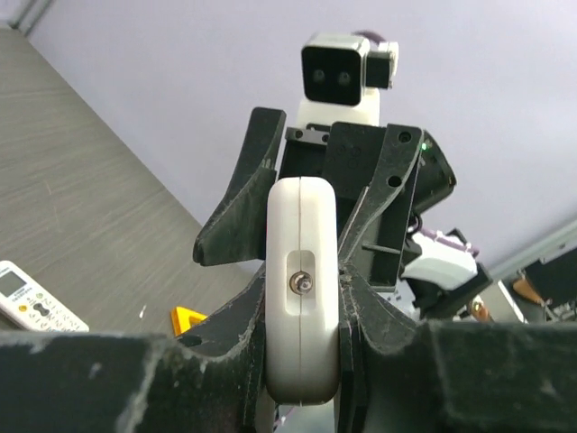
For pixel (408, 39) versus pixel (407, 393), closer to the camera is pixel (407, 393).
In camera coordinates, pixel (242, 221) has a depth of 0.223 metres.
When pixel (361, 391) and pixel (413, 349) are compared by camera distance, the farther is pixel (361, 391).
